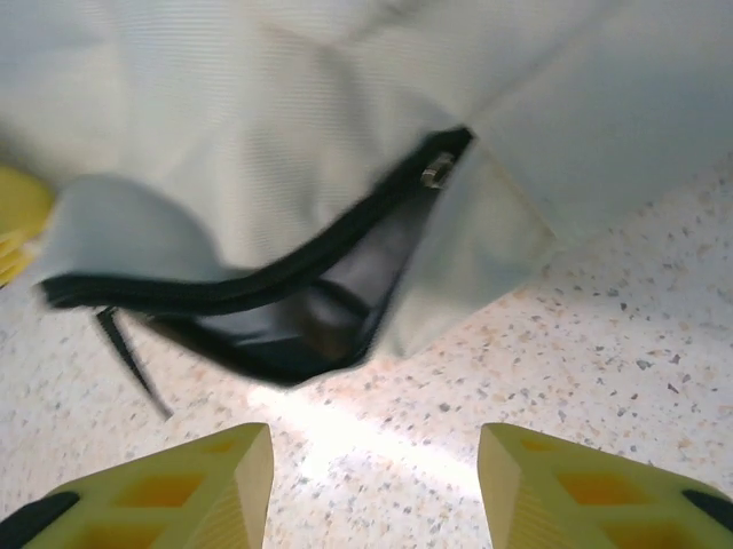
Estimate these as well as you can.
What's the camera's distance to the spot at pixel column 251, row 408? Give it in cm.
~19.5 centimetres
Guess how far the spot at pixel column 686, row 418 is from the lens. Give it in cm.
~15.0 centimetres
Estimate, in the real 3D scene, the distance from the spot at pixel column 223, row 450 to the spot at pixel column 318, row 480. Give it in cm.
~12.5 centimetres
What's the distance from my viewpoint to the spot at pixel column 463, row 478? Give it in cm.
~17.2 centimetres
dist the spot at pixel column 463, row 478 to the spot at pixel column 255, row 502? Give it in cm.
~11.3 centimetres
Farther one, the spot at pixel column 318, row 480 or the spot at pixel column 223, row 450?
the spot at pixel column 318, row 480
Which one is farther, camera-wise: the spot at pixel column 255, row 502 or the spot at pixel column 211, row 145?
the spot at pixel column 211, row 145
